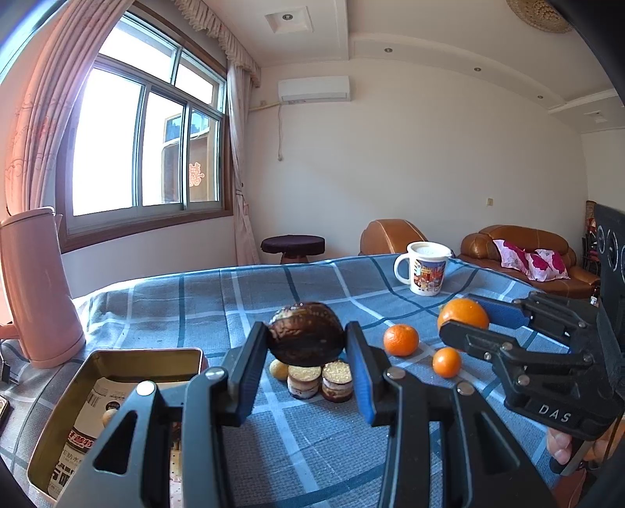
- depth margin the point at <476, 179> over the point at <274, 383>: 1.89 m
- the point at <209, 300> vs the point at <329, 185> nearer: the point at <209, 300>
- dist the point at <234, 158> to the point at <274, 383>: 2.38 m
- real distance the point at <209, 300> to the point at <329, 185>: 2.29 m
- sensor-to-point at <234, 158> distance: 2.16 m
